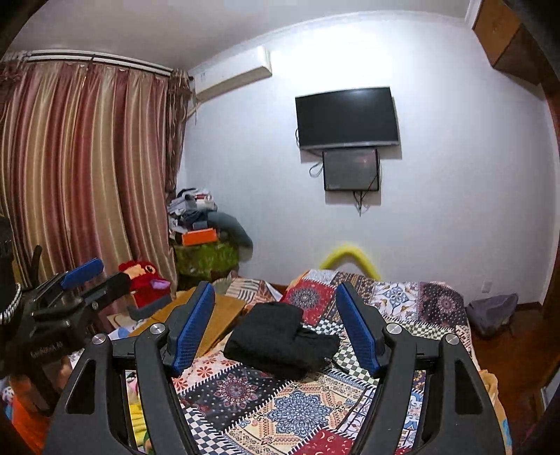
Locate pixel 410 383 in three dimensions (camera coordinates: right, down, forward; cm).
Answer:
(4.8, 5.3, 5.0)

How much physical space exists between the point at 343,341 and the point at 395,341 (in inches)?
22.49

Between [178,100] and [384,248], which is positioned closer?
[384,248]

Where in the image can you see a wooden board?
[217,315]

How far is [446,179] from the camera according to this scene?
1.101 meters

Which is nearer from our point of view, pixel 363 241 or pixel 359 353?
pixel 359 353

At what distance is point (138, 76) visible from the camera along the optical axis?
138.9 centimetres

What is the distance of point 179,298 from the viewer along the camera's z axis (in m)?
1.000

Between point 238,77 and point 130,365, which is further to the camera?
point 238,77

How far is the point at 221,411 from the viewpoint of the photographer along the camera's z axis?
337 millimetres

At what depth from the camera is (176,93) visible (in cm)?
176.9

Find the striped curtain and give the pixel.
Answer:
[81, 175]

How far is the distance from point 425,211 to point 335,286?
97.8cm

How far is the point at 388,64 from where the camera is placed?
1068 millimetres

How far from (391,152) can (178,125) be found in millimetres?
1992

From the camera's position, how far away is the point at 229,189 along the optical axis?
1951mm

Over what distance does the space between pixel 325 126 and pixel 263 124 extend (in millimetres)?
565

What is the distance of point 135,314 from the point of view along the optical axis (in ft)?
3.179

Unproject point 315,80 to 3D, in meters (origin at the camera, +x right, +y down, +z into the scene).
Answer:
(0.334, -1.194, 1.371)
